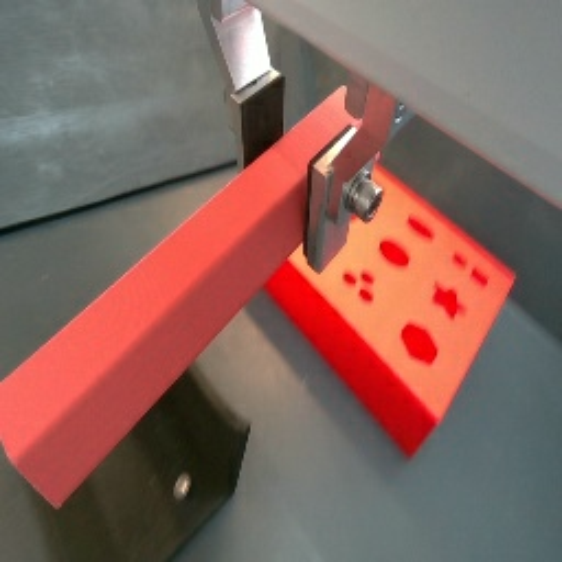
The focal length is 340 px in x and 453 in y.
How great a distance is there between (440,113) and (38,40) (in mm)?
446

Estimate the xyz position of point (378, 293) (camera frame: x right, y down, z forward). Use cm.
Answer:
(10.1, 0.9, 33.4)

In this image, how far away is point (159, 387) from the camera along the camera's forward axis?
105mm

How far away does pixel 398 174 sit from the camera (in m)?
0.537

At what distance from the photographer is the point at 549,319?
435mm

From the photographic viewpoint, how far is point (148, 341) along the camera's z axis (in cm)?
9.5

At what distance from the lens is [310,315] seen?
0.334 m

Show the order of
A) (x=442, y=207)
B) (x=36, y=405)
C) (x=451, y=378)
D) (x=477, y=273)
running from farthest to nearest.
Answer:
(x=442, y=207)
(x=477, y=273)
(x=451, y=378)
(x=36, y=405)

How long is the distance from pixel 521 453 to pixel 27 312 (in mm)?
466

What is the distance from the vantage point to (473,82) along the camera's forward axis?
0.055 m

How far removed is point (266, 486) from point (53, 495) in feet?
0.626

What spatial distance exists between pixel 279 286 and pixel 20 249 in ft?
0.843

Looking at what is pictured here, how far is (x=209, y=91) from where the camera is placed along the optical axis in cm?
48.3

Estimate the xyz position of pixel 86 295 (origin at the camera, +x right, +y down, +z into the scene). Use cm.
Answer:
(-17.7, 1.0, 32.0)

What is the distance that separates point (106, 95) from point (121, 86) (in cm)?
2.1

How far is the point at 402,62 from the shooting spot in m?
0.062

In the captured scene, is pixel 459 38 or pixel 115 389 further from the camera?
pixel 115 389

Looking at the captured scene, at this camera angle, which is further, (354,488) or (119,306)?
(354,488)

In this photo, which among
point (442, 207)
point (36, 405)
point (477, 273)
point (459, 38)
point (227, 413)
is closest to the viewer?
point (459, 38)

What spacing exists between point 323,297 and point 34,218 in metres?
0.301

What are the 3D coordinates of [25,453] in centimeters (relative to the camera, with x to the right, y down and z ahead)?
(-5.9, 3.1, 8.0)

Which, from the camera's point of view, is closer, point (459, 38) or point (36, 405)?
point (459, 38)

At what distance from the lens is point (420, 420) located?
10.89 inches
